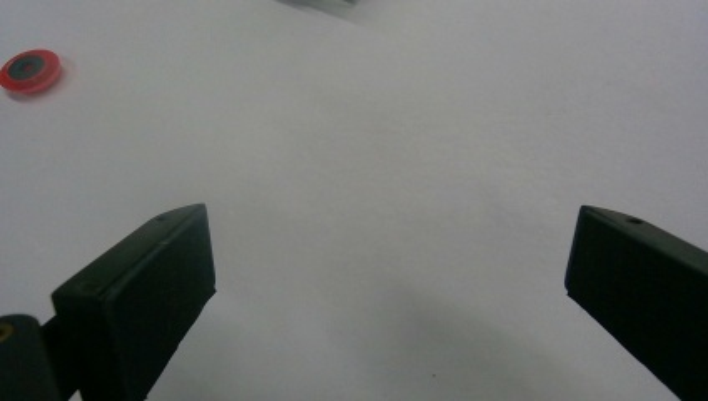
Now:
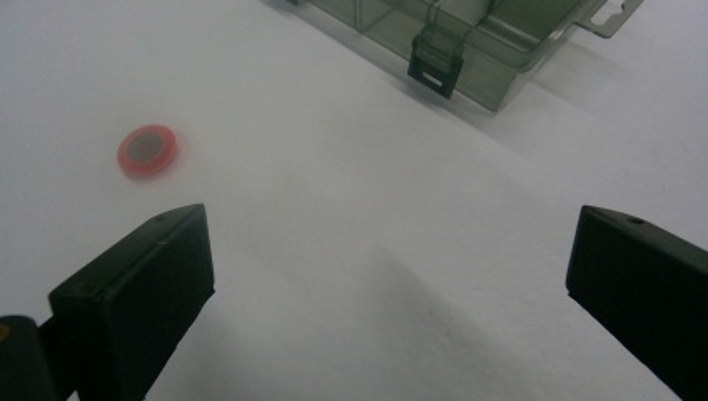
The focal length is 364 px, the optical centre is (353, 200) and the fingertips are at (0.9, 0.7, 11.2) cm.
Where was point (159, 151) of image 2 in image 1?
[40, 70]
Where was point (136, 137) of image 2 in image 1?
[18, 60]
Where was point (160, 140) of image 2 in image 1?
[43, 62]
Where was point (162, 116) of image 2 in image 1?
[47, 40]
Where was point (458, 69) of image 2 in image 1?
out of view
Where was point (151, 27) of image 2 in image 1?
out of view
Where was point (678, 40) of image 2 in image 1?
out of view
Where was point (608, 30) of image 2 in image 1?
out of view
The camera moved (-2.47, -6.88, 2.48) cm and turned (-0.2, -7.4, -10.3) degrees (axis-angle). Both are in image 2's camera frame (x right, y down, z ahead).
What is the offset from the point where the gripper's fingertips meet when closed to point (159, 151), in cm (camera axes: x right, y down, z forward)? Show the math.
Match in image 1: (40, 70)
Lens distortion: small
With the camera's turn undone = (40, 70) rotated by (0.2, 7.4, 10.3) degrees = (138, 35)
Parallax in y = 35 - 151 = -116 px
Pixels from centre = 35 - 200 = -165 px
Depth = (focal length · move down - pixels from centre · move ahead) / parallax = (364 · (-6.88) - (-165) · 2.48) / (-116) = (-2504.32 - (-409.2)) / (-116) = -2095.12 / (-116) = 18.1 cm
Right of the camera = (x - centre x) · depth / focal length = (159 - 353) · 18.1 / 364 = -9.6 cm
Down from the camera = (y - centre y) · depth / focal length = (151 - 200) · 18.1 / 364 = -2.4 cm
Offset = (right, down, depth) - fingertips = (-9.6, -2.4, 18.1) - (0.9, 0.7, 11.2) = (-10.5, -3.1, 6.9) cm
Would closing now pinch that exact spot? no
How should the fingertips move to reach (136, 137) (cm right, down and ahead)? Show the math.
Match in image 1: (18, 60)
Lens distortion: small
With the camera's turn undone = (18, 60) rotated by (0.2, 7.4, 10.3) degrees = (122, 24)
Parallax in y = 24 - 137 = -113 px
Pixels from centre = 24 - 200 = -176 px
Depth = (focal length · move down - pixels from centre · move ahead) / parallax = (364 · (-6.88) - (-176) · 2.48) / (-113) = (-2504.32 - (-436.48)) / (-113) = -2067.84 / (-113) = 18.3 cm
Right of the camera ≈ -11.1 cm
Down from the camera ≈ -3.1 cm
Offset = (right, down, depth) - fingertips = (-11.1, -3.1, 18.3) - (0.9, 0.7, 11.2) = (-12.0, -3.8, 7.1) cm
Would closing now pinch that exact spot? no
